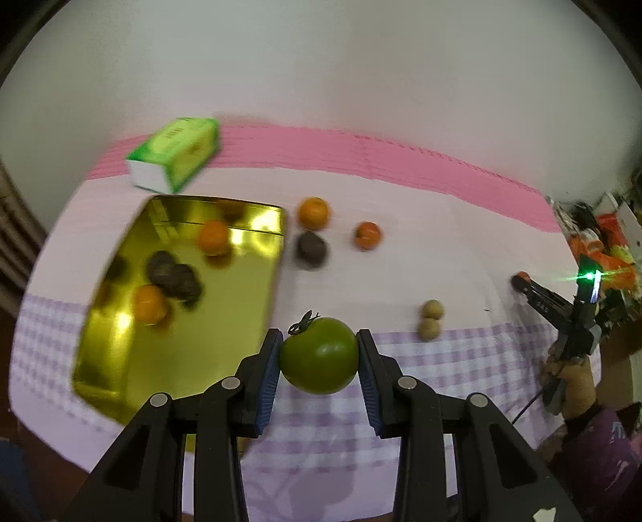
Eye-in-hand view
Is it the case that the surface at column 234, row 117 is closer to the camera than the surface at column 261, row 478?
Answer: No.
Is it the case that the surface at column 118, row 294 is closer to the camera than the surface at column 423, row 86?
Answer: Yes.
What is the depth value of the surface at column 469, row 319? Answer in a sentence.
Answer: The distance from the camera to the surface at column 469, row 319 comes out to 27 cm.
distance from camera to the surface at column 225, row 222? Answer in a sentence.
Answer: The photo places the surface at column 225, row 222 at a depth of 27 cm.
